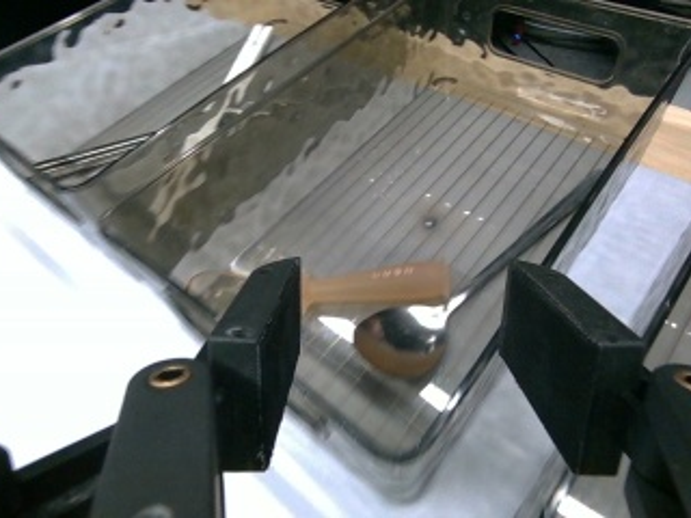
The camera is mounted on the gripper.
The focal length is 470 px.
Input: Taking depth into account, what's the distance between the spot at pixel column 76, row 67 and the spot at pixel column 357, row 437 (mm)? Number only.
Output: 323
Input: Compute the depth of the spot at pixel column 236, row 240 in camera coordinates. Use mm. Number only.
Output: 275
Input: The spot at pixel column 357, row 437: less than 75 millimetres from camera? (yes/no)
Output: no
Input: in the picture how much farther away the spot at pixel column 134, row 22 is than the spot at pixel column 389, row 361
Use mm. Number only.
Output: 124
